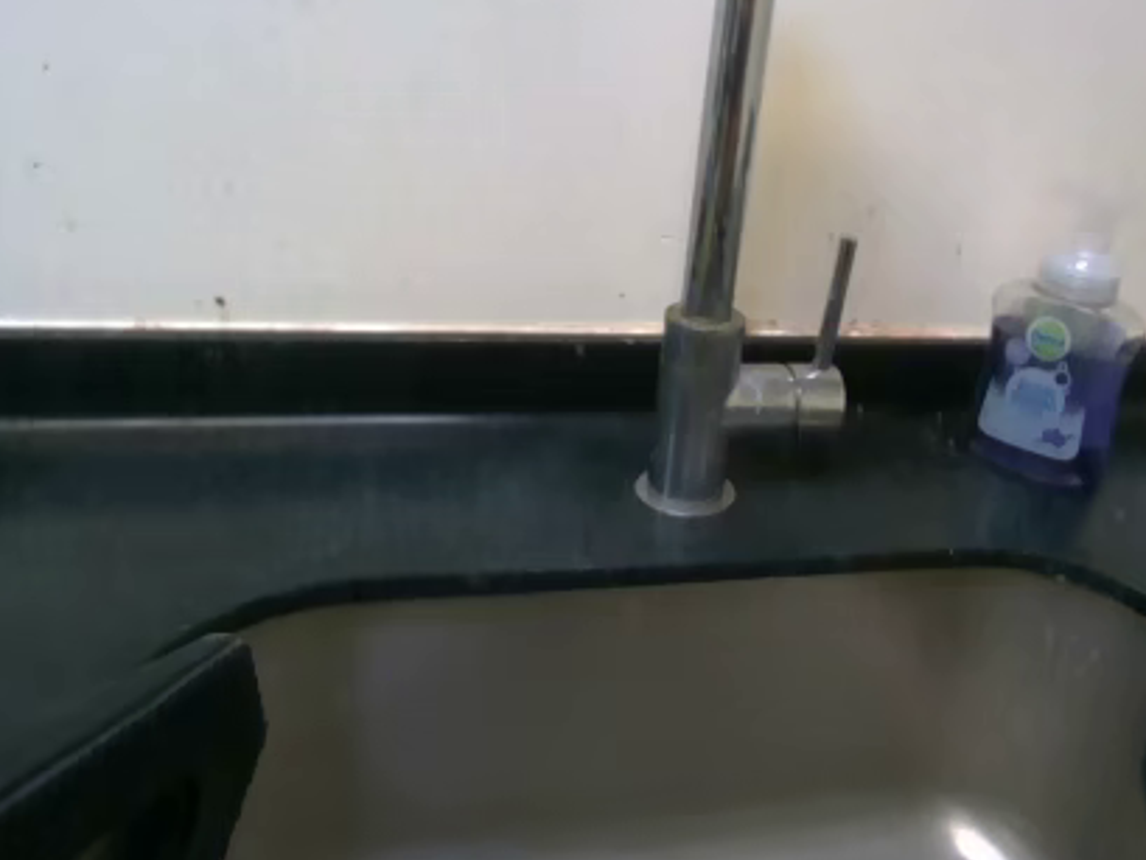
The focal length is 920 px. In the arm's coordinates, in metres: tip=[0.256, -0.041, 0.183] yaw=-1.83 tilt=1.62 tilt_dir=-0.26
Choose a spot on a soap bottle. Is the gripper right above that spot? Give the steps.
Soap bottle: pixel (1054, 379)
Going straight down, the gripper lands: below the picture
Offset right in the picture ~ 0.191 m
Offset up in the picture ~ 0.373 m
Picture right, in the arm's axes = (cos(yaw), sin(yaw)) = (cos(-1.83), sin(-1.83)) = (-0.256, -0.967)
Picture up, in the arm's axes = (-sin(yaw), cos(yaw)) = (0.967, -0.256)
Move = offset right * picture right + offset up * picture up = 0.191 * (-0.256, -0.967) + 0.373 * (0.967, -0.256) = (0.312, -0.280) m
New position = tip + move = (0.256, -0.041) + (0.312, -0.280) = (0.568, -0.321) m
Length of the move = sqrt(0.312**2 + (-0.280)**2) = 0.419 m
Lined up (within 0.02 m)? 0.419 >= 0.02, so no
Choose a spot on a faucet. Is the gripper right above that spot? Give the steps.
Faucet: pixel (721, 208)
Going straight down, the gripper lands: below the picture
Offset right in the picture ~ 0.004 m
Offset up in the picture ~ 0.305 m
Picture right, in the arm's axes = (cos(yaw), sin(yaw)) = (cos(-1.83), sin(-1.83)) = (-0.256, -0.967)
Picture up, in the arm's axes = (-sin(yaw), cos(yaw)) = (0.967, -0.256)
Move = offset right * picture right + offset up * picture up = 0.004 * (-0.256, -0.967) + 0.305 * (0.967, -0.256) = (0.294, -0.082) m
New position = tip + move = (0.256, -0.041) + (0.294, -0.082) = (0.550, -0.123) m
Length of the move = sqrt(0.294**2 + (-0.082)**2) = 0.305 m
Lined up (within 0.02 m)? 0.305 >= 0.02, so no
